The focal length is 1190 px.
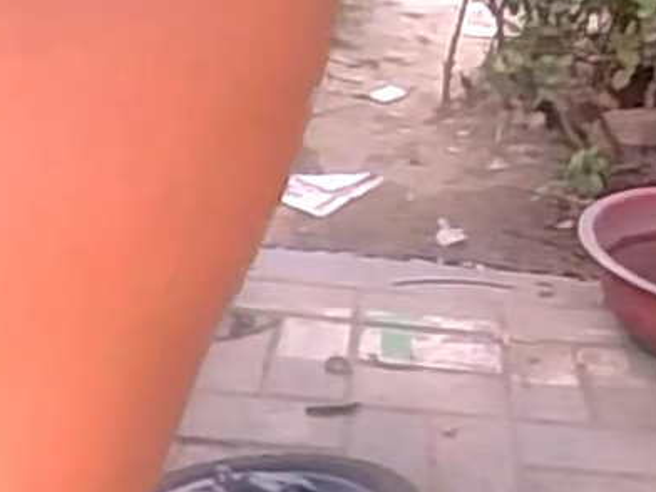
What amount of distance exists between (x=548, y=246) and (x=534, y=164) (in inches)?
11.00

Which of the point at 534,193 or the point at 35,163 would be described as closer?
the point at 35,163

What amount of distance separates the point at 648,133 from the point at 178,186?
2.194 metres

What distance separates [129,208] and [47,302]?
22mm

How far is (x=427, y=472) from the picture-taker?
4.345 ft

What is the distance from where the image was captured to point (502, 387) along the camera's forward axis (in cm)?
147.1

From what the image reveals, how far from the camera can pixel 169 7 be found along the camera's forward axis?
19.7 cm

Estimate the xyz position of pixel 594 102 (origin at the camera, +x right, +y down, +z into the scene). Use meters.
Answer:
(0.529, -0.282, 2.354)

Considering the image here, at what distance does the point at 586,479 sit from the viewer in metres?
1.309

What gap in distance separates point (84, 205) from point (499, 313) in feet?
4.757

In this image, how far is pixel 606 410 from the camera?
145.3 centimetres

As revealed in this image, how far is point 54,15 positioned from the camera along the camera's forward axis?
0.200 metres

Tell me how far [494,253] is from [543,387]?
1.435 feet

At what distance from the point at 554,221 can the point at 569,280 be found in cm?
25.9

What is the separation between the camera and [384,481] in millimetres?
1061

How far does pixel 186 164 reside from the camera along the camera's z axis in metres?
0.204

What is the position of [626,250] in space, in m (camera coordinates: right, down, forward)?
(0.420, 0.006, 1.656)

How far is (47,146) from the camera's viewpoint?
20.3cm

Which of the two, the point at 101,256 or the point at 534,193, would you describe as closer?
the point at 101,256

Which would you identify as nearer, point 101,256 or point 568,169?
point 101,256

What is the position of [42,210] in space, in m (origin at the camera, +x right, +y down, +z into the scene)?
(-0.048, -0.006, 0.205)
